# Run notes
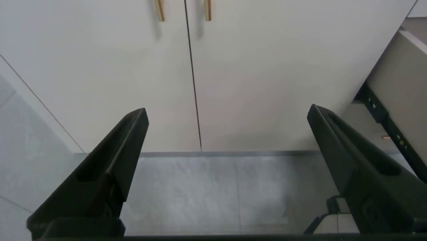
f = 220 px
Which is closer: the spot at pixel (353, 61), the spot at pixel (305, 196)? the spot at pixel (353, 61)
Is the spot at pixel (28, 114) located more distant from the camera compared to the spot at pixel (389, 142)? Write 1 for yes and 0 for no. 0
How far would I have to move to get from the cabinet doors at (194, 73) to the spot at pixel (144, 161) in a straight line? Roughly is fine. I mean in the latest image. approx. 540 mm
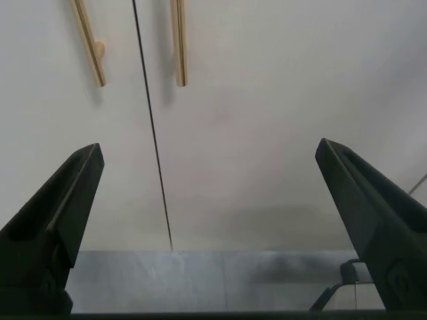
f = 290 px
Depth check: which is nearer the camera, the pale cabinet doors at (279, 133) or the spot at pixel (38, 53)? the spot at pixel (38, 53)
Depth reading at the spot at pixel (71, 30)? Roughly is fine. approx. 258 mm
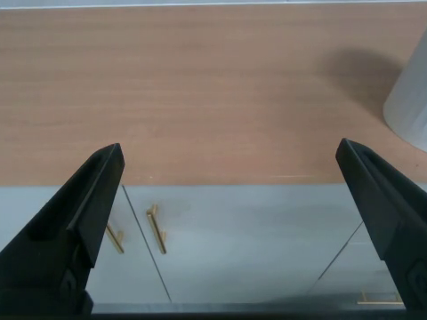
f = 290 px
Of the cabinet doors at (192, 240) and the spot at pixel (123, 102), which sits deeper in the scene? the cabinet doors at (192, 240)
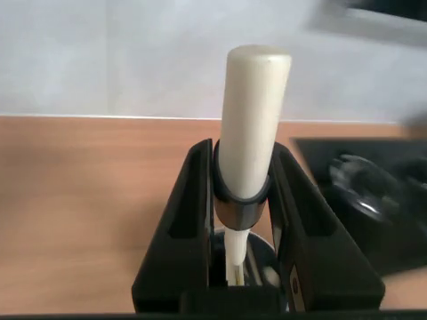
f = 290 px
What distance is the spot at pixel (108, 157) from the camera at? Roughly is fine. approx. 667 mm
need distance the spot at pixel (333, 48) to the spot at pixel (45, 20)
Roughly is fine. approx. 679 mm
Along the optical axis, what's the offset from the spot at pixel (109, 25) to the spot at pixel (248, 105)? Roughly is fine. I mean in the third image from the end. approx. 86 mm
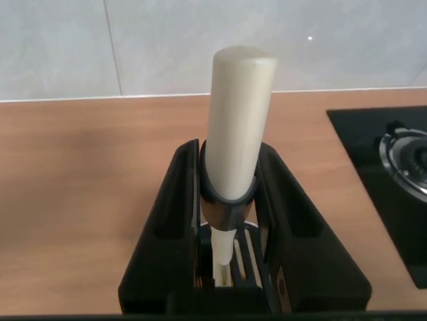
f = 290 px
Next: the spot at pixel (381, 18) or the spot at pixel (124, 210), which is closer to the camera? the spot at pixel (124, 210)
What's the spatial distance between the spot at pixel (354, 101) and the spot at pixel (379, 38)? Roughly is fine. approx. 150 mm
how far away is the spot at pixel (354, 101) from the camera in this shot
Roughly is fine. approx. 744 mm
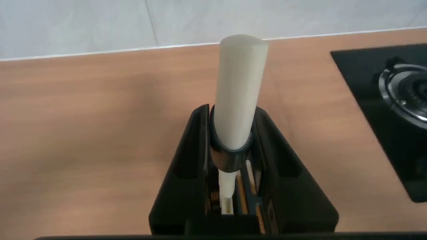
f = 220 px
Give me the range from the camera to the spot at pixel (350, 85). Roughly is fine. approx. 544 mm
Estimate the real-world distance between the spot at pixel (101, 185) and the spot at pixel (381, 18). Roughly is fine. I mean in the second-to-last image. approx. 696 mm
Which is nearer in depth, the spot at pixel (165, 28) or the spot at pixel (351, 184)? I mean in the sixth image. the spot at pixel (351, 184)
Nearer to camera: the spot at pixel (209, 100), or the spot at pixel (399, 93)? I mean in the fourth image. the spot at pixel (209, 100)
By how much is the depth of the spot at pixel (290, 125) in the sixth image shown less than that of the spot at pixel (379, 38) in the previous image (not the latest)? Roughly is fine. 200 mm
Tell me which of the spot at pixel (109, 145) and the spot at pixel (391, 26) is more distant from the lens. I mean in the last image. the spot at pixel (391, 26)
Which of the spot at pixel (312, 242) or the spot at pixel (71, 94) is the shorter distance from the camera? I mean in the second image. the spot at pixel (71, 94)
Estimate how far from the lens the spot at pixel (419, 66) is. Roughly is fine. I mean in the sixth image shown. approx. 558 mm
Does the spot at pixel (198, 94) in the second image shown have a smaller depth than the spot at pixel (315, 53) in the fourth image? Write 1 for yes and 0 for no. 1
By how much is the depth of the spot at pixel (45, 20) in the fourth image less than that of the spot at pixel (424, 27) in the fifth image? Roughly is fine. 129 mm
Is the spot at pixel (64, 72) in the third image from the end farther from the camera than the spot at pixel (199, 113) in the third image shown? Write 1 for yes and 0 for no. 1
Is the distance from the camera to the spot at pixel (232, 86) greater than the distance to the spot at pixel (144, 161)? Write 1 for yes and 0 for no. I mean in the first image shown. 0
